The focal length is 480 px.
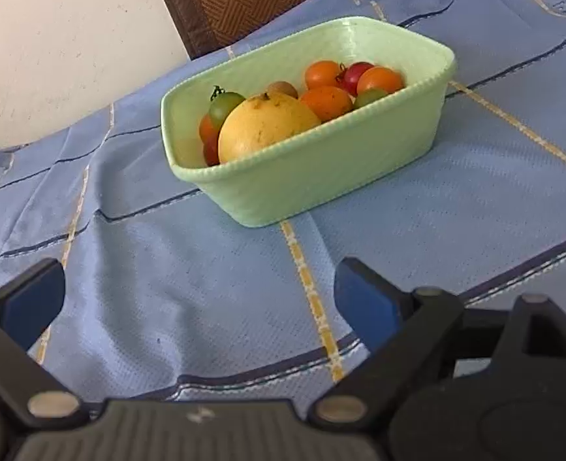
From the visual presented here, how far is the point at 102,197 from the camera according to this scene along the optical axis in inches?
13.94

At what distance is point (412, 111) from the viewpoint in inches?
9.77

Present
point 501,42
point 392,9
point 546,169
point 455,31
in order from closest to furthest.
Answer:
point 546,169 < point 501,42 < point 455,31 < point 392,9

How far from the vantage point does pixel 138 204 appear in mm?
342

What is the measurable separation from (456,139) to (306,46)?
158 mm

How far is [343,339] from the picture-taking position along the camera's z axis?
0.203 metres

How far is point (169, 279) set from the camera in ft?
0.868

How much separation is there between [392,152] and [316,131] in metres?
0.057

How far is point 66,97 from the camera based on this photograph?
53.5 cm

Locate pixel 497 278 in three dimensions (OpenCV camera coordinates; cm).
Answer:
(9.5, 2.4, 19.9)

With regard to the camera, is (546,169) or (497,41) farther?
(497,41)

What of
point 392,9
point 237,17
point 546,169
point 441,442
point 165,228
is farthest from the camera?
point 237,17

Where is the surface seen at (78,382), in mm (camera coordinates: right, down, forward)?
(-98, 79, 220)

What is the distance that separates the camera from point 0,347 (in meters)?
0.068

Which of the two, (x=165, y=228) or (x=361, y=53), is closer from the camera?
(x=165, y=228)

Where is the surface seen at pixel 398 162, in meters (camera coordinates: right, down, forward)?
(0.067, -0.037, 0.274)

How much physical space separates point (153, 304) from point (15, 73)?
0.421 m

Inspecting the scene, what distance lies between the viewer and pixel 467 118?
296mm

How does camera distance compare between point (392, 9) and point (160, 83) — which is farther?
point (160, 83)

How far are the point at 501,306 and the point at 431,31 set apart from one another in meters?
0.319

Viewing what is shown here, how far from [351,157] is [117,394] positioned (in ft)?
0.546

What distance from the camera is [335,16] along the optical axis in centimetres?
48.2

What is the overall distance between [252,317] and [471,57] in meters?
0.271
